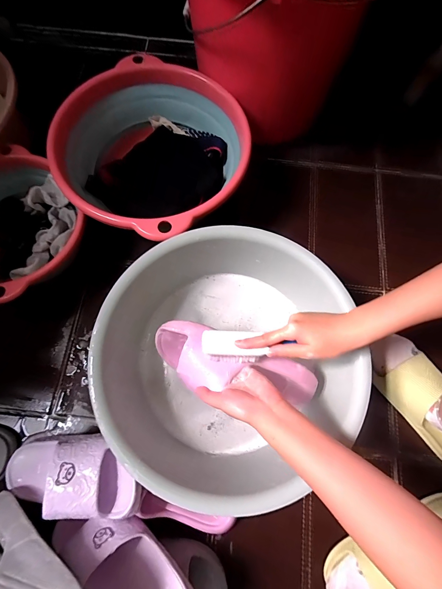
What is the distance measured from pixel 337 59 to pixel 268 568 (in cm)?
91.1

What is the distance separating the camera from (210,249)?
0.540 metres

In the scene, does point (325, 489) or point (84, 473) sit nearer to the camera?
point (325, 489)

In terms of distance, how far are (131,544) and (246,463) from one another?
7.50 inches

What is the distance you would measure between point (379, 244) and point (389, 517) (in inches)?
20.38

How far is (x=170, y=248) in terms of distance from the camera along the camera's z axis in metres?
0.454

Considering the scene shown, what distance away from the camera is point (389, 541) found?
263 millimetres

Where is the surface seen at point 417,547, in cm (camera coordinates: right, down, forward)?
(17.5, 22.5, 25.2)

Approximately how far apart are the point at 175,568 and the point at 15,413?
0.362 meters

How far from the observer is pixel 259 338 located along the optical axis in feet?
1.241

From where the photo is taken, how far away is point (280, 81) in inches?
21.34

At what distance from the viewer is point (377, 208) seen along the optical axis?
2.127 ft

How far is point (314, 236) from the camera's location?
0.662m

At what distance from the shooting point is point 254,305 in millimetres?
544

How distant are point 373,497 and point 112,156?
0.746 metres

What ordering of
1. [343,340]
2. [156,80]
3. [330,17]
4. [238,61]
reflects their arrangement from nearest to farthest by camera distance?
1. [343,340]
2. [330,17]
3. [238,61]
4. [156,80]

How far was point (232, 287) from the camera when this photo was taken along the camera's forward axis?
1.820ft

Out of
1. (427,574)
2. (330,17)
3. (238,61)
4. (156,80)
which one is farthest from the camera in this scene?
(156,80)

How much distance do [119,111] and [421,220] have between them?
0.703 metres

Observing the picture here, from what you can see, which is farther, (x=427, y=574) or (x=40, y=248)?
(x=40, y=248)

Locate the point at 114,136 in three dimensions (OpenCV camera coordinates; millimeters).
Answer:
(-236, -350, 627)

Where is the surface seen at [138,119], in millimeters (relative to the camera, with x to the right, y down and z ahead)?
(-182, -384, 622)

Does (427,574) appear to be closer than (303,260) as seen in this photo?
Yes
